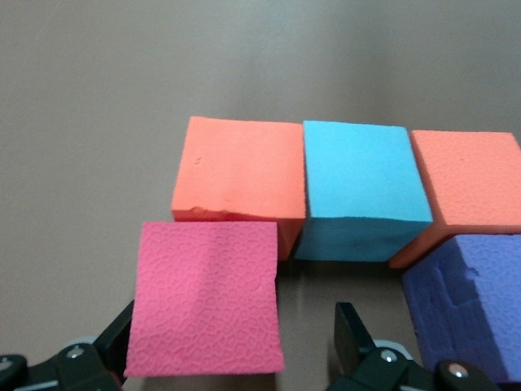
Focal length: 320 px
In this camera frame, is the red block seen at <205, 296> above or below where the gripper is pointing, i.e. should it move up or down?
Options: up | down
up
Which way to the red block seen at <205, 296> from the tool tip, left or right?
Options: right | left
left
